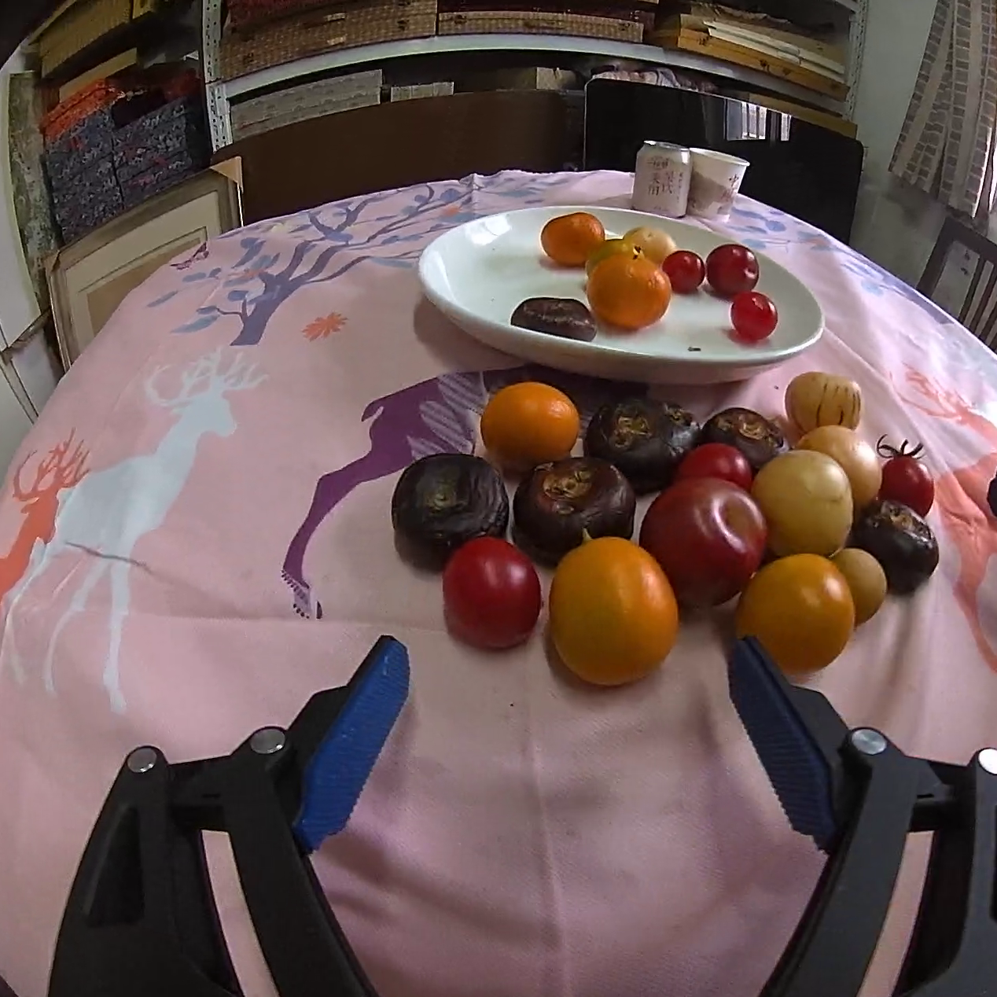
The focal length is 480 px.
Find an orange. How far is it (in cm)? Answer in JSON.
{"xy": [627, 292], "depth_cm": 23.5}
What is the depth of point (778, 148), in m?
1.00
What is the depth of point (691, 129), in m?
2.01
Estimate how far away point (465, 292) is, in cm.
27.4
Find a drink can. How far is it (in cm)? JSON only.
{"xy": [663, 179], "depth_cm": 43.4}
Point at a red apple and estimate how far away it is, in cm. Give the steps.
Pixel: (704, 539)
Edge pixels: (671, 485), (744, 588)
Size in the image = √((744 − 671)² + (588 − 485)²) = 126 px
True size ≈ 3.8 cm
Depth = focal length × true size / size in the image = 480 × 3.8 / 126 = 14.5 cm
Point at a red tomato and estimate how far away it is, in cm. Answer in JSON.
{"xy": [492, 592], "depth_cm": 13.1}
